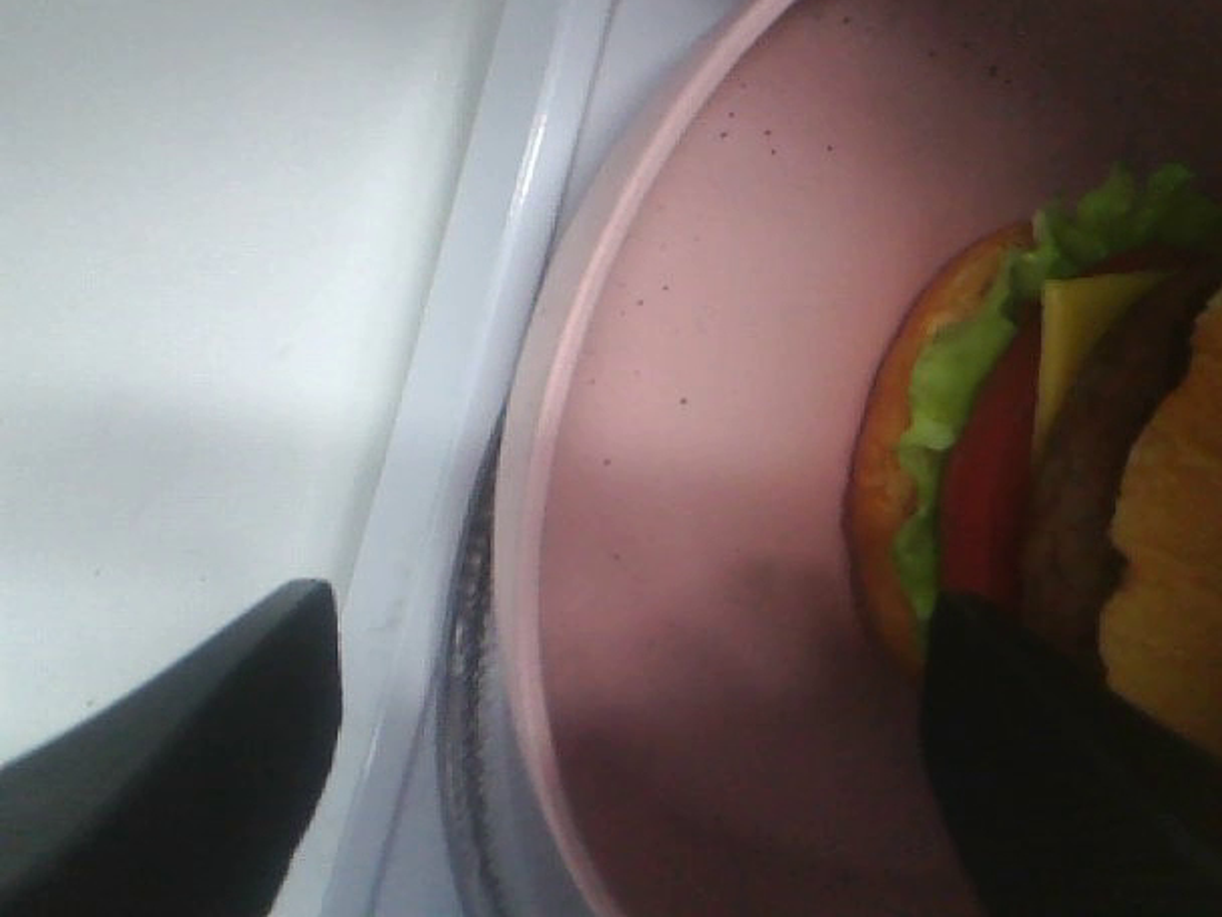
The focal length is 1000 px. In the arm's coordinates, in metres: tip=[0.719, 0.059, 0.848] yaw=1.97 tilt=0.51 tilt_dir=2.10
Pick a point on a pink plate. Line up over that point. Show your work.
Pink plate: pixel (704, 457)
Going straight down, the gripper lands at: (490, 515)
Error right in the image ~ 0.036 m
Error up in the image ~ 0.005 m
Image right, in the arm's axes = (cos(yaw), sin(yaw)) = (cos(1.97), sin(1.97)) = (-0.389, 0.921)
Image up, in the arm's axes = (-sin(yaw), cos(yaw)) = (-0.921, -0.389)
Move = error right * image right + error up * image up = 0.036 * (-0.389, 0.921) + 0.005 * (-0.921, -0.389) = (-0.019, 0.031) m
Goal = tip + move = (0.719, 0.059) + (-0.019, 0.031) = (0.700, 0.090) m
Distance to move = sqrt((-0.019)**2 + 0.031**2) = 0.036 m
Already lined up (within 0.02 m)? 0.036 >= 0.02, so no
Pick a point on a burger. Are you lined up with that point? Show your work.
Burger: pixel (1046, 457)
Going straight down, the gripper lands at: (490, 515)
Error right in the image ~ 0.072 m
Error up in the image ~ 0.012 m
Image right, in the arm's axes = (cos(yaw), sin(yaw)) = (cos(1.97), sin(1.97)) = (-0.389, 0.921)
Image up, in the arm's axes = (-sin(yaw), cos(yaw)) = (-0.921, -0.389)
Move = error right * image right + error up * image up = 0.072 * (-0.389, 0.921) + 0.012 * (-0.921, -0.389) = (-0.039, 0.062) m
Goal = tip + move = (0.719, 0.059) + (-0.039, 0.062) = (0.680, 0.121) m
Distance to move = sqrt((-0.039)**2 + 0.062**2) = 0.073 m
Lined up (within 0.02 m)? 0.073 >= 0.02, so no
